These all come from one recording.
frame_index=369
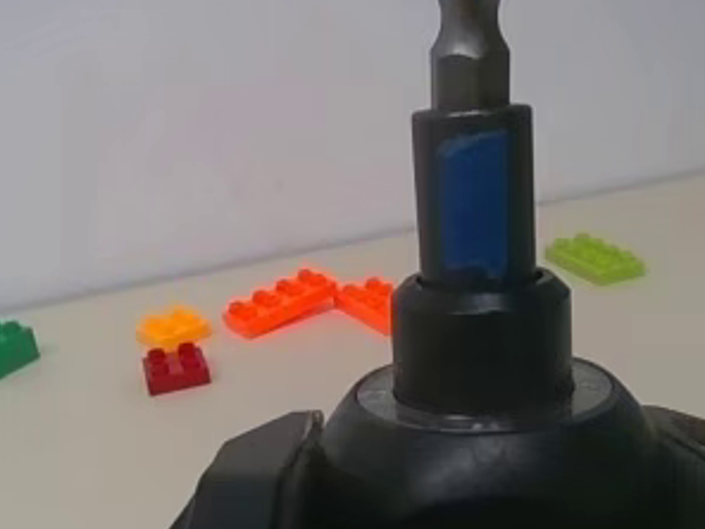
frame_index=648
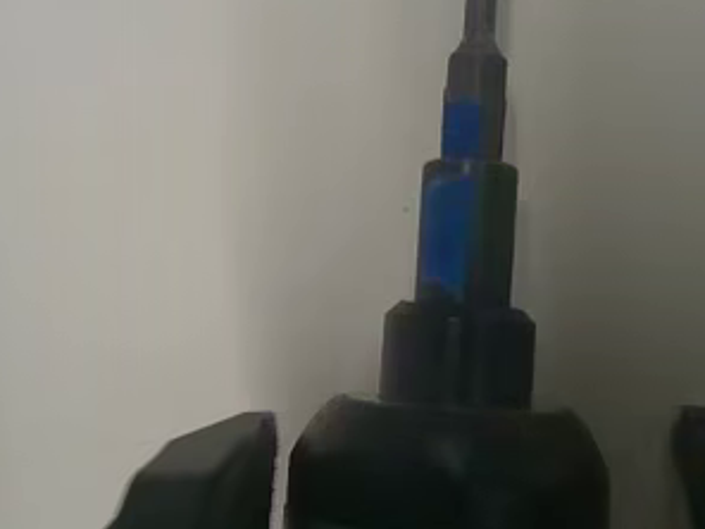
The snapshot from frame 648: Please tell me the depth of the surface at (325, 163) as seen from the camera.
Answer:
It's 122 mm away.
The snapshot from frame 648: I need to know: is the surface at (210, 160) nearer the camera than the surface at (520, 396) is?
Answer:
No.
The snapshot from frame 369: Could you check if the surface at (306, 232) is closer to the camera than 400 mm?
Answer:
No.
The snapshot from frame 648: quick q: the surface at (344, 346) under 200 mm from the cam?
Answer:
Yes.
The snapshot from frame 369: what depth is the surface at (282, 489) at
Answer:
Somewhere near 78 mm.
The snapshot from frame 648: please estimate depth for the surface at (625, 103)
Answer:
Close to 102 mm.
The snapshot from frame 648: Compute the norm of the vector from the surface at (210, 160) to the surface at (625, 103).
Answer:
Around 59 mm.
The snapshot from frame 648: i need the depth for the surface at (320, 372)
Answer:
The depth is 120 mm.
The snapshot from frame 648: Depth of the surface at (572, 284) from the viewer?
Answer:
It's 102 mm away.
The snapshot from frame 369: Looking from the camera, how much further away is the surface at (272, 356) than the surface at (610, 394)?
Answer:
I'd say 421 mm.
